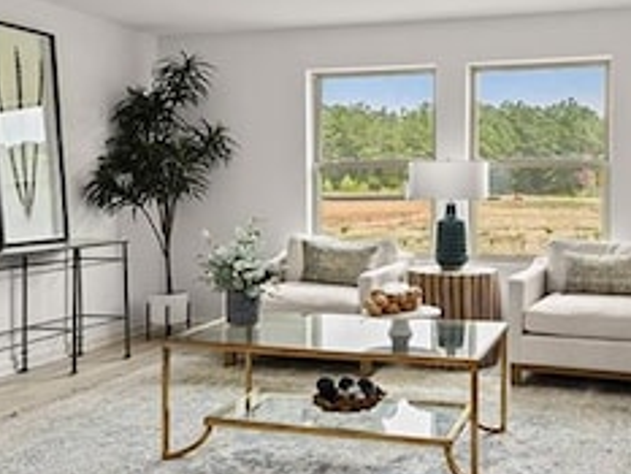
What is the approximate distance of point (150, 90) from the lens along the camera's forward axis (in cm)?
654

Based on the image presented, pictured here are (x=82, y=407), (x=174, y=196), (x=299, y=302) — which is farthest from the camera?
(x=174, y=196)

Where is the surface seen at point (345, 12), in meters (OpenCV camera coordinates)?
(0.21, -1.52, 5.58)

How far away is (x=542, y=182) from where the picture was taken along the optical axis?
570cm

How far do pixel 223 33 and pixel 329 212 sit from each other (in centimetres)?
161

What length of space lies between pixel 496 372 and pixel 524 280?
0.71 m

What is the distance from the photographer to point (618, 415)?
402cm

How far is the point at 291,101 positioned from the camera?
6.31 meters

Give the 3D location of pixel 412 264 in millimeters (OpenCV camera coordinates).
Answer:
(684, 181, 5739)

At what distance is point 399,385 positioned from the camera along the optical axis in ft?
15.5

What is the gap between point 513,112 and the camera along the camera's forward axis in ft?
18.9

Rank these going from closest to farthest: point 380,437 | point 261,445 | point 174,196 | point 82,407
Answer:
point 380,437 → point 261,445 → point 82,407 → point 174,196

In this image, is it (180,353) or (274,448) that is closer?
(274,448)

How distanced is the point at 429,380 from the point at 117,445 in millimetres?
1857

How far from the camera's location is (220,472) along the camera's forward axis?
3.34 meters

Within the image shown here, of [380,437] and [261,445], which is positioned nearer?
[380,437]

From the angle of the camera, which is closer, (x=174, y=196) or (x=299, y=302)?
(x=299, y=302)

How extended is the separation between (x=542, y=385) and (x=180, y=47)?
3836 millimetres

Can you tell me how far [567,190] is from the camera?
18.5ft

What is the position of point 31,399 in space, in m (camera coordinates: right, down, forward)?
(-1.47, 0.84, 4.57)

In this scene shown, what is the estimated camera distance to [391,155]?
242 inches

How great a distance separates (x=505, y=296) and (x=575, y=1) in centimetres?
193

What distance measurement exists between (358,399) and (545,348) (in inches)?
63.9
